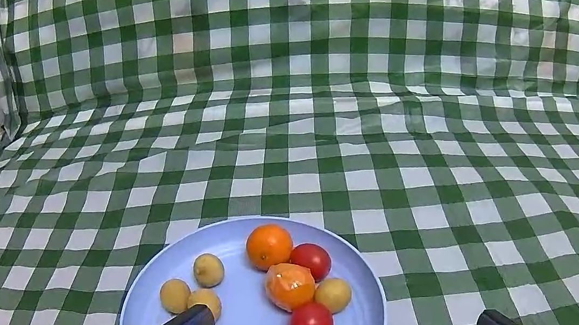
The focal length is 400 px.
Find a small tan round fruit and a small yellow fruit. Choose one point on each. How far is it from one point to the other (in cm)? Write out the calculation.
Small tan round fruit: pixel (332, 293), depth ≈ 29.7 cm
Small yellow fruit: pixel (207, 267), depth ≈ 31.3 cm
Gap across the image ≈ 10.4 cm
Depth gap = 31.3 − 29.7 = 1.6 cm
Total distance = √(gap across the image² + depth gap²) = √(10.4² + 1.6²) = 10.5 cm
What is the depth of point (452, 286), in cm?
33.6
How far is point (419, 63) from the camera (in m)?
0.63
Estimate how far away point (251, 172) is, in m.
0.45
